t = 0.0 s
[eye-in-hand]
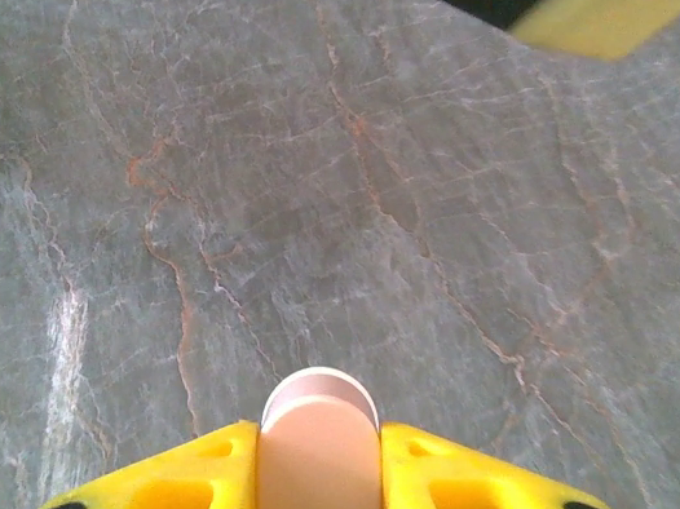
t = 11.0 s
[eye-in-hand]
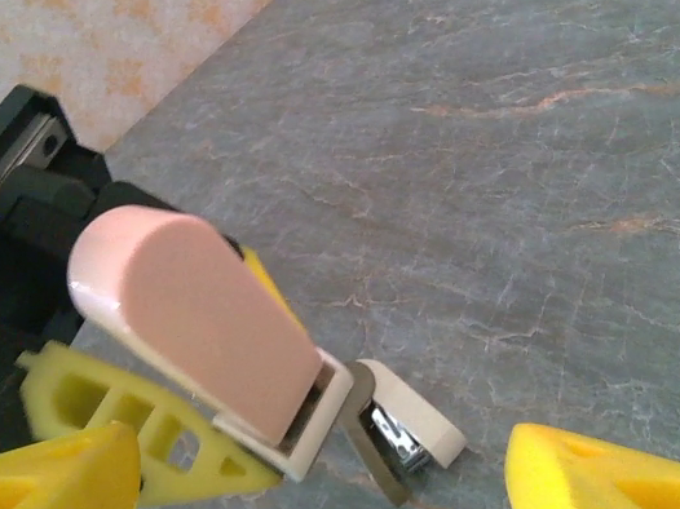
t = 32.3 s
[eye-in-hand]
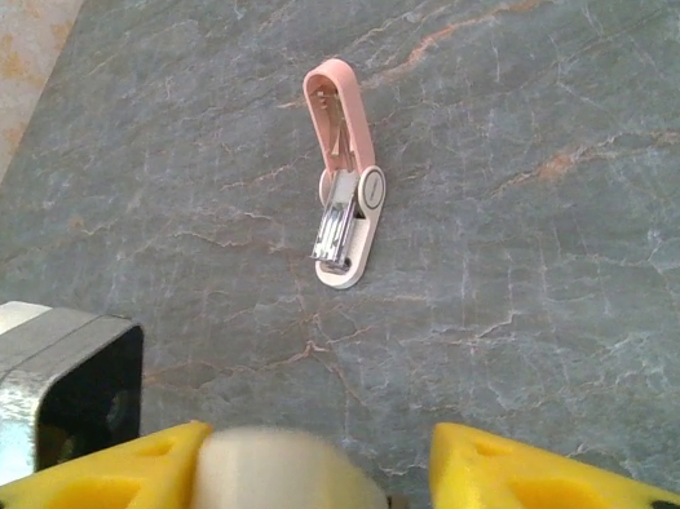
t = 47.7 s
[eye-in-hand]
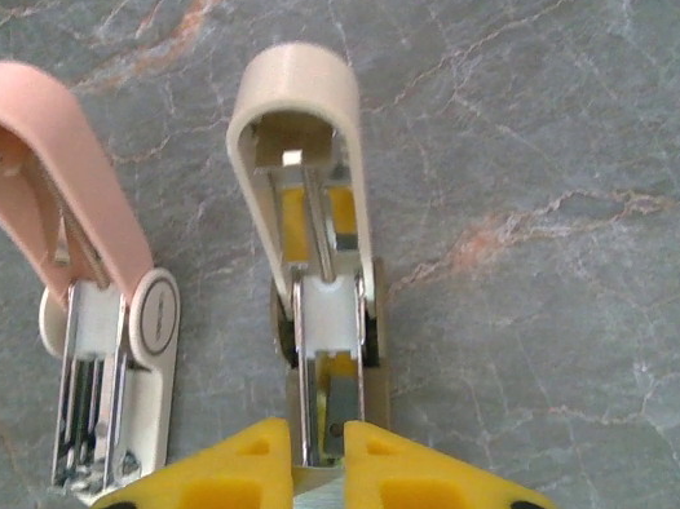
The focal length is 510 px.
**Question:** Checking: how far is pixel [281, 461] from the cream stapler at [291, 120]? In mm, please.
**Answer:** Roughly 54 millimetres.

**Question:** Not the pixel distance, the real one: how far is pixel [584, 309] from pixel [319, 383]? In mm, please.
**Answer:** Roughly 73 millimetres.

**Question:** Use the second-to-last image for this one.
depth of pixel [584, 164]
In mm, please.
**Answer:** Roughly 232 millimetres.

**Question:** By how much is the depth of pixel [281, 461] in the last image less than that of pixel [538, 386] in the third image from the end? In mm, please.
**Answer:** 156 millimetres.

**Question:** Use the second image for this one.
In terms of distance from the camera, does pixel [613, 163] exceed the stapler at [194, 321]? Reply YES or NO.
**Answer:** YES.

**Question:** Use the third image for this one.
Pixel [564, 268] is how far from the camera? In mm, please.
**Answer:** Roughly 223 millimetres.

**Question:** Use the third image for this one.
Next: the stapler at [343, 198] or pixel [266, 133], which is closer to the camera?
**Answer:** The stapler at [343, 198].

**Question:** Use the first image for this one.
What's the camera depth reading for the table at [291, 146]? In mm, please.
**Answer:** Roughly 228 millimetres.

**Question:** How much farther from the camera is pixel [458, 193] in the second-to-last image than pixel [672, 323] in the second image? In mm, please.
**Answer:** 37 millimetres.

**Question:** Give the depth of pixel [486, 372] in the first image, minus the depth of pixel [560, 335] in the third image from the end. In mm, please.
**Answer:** -39 millimetres.

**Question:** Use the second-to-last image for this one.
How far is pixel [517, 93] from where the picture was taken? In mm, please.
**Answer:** Roughly 260 millimetres.

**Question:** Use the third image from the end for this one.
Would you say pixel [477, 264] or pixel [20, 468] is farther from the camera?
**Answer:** Pixel [477, 264].

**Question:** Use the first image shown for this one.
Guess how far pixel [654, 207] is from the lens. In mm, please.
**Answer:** Roughly 236 millimetres.

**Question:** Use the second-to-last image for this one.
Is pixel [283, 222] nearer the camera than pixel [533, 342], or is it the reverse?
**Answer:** Pixel [533, 342].

